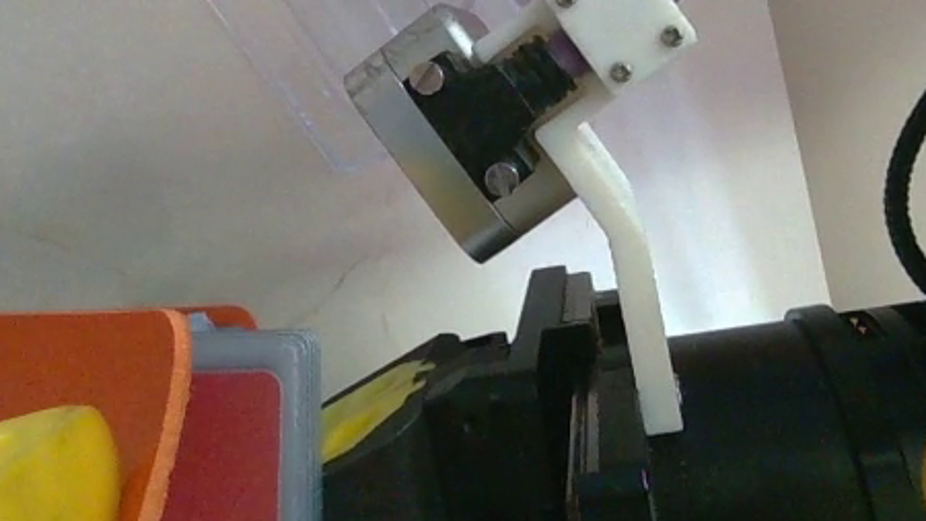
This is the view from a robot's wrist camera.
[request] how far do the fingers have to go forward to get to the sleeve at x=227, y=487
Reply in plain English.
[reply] 0.3 inches forward.
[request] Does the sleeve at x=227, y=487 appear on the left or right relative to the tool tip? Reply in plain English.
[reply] From what I can see, left.
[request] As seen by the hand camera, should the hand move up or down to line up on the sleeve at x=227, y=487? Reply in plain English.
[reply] Looks like down.
